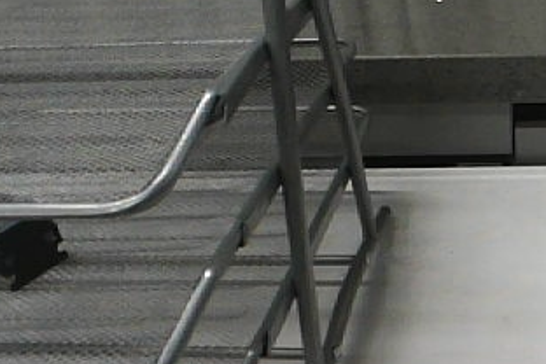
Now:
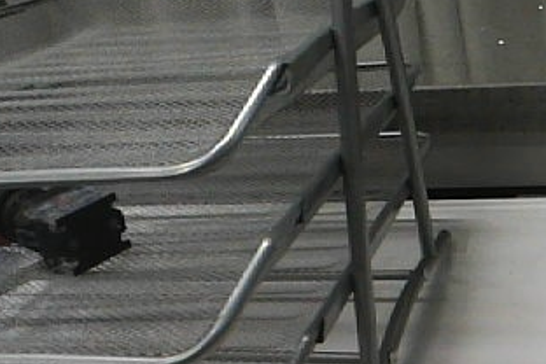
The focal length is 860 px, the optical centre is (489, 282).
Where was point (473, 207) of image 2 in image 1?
[414, 177]
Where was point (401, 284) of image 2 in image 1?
[344, 270]
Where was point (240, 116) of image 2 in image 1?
[175, 149]
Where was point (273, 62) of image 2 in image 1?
[209, 89]
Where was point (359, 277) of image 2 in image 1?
[301, 280]
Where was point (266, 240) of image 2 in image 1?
[208, 270]
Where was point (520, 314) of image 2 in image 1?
[461, 298]
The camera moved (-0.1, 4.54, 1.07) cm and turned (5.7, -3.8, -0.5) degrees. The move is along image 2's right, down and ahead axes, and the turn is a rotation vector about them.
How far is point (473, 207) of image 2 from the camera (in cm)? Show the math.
In image 1: (414, 177)
Lens distortion: small
Corrected for the turn = (414, 177) rotated by (-5.7, 3.8, 0.5) degrees = (472, 263)
Shift in y = 263 - 207 = 56 px
Pixels from centre = 263 - 282 = -19 px
Depth = (focal length * move down - pixels from centre * move ahead) / shift = (860 * 4.54 - (-19) * 1.07) / 56 = (3904.4 - (-20.33)) / 56 = 3924.73 / 56 = 70.1 cm
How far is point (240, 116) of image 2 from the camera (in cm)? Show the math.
In image 1: (175, 149)
Lens distortion: small
Corrected for the turn = (175, 149) rotated by (-5.7, 3.8, 0.5) degrees = (242, 235)
Shift in y = 235 - 116 = 119 px
Pixels from centre = 235 - 282 = -47 px
Depth = (focal length * move down - pixels from centre * move ahead) / shift = (860 * 4.54 - (-47) * 1.07) / 119 = (3904.4 - (-50.29)) / 119 = 3954.69 / 119 = 33.2 cm
